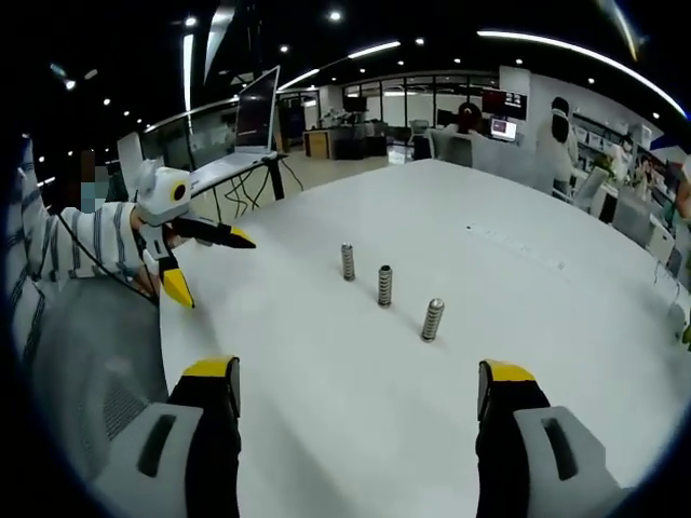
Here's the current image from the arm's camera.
sensor-to-pixel (354, 447) distance (centimetres) ... 15.1
pixel (325, 280) depth estimate (centimetres) ... 33.9
less depth (pixel (356, 199) vs pixel (360, 134)) ... pixel (356, 199)
deeper object, pixel (456, 357) vs pixel (450, 288) ... pixel (450, 288)
Euclidean distance pixel (456, 357) to pixel (360, 134) (centimetres) ... 521.8
pixel (472, 296) distance from viewpoint (centimetres) ... 28.8
